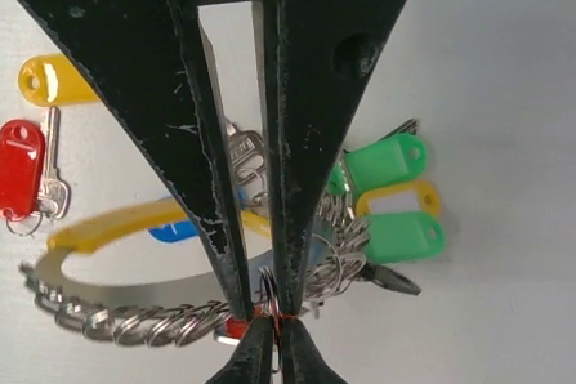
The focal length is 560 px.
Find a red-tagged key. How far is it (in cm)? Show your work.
Pixel: (22, 143)
Endpoints: (9, 220), (25, 120)
Span in pixels = √((25 − 9)² + (220 − 120)²) = 101 px
Physical span ≈ 4.9 cm
Distance from the camera = focal length × physical span ÷ span in pixels = 560 × 4.9 ÷ 101 = 27.2 cm
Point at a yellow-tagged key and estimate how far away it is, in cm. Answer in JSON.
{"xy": [412, 195], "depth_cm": 25.0}
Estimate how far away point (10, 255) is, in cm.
27.7
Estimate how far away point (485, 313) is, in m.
0.28
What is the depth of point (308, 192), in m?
0.11
